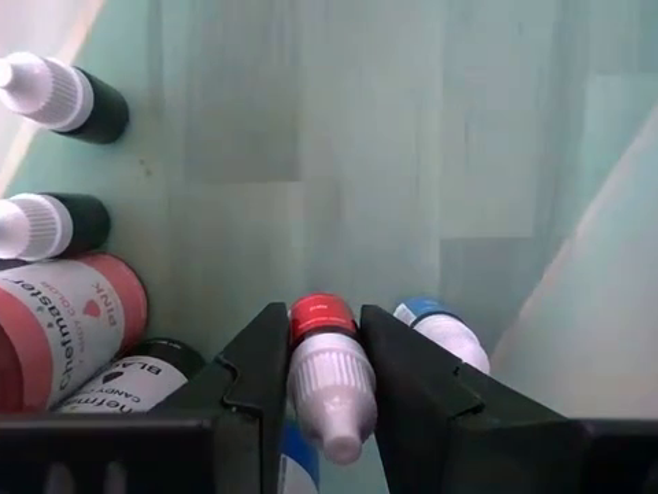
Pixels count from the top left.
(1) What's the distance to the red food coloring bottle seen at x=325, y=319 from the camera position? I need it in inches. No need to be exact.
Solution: About 4in.
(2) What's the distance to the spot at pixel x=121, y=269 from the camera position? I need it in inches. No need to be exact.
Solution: About 5in.
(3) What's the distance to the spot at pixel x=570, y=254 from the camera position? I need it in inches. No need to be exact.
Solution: About 6in.
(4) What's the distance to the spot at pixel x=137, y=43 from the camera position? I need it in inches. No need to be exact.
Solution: About 5in.
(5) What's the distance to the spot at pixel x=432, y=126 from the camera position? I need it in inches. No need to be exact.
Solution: About 5in.
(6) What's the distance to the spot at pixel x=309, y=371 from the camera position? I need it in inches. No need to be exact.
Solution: About 3in.
